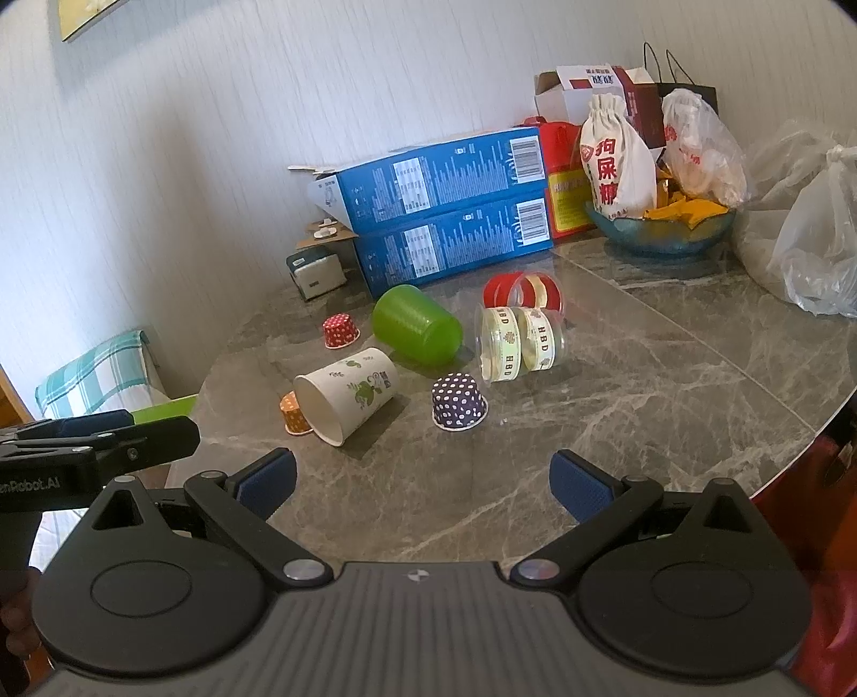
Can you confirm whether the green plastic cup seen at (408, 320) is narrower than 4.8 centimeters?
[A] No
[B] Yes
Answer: [A] No
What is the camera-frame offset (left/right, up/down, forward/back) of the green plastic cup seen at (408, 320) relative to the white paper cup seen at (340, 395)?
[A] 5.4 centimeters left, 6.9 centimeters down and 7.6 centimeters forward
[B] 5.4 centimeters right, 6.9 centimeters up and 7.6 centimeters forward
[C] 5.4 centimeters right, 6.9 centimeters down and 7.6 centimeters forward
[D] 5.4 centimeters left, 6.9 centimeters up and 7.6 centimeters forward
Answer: [B] 5.4 centimeters right, 6.9 centimeters up and 7.6 centimeters forward
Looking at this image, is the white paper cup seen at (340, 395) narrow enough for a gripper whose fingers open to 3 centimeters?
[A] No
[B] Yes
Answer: [A] No
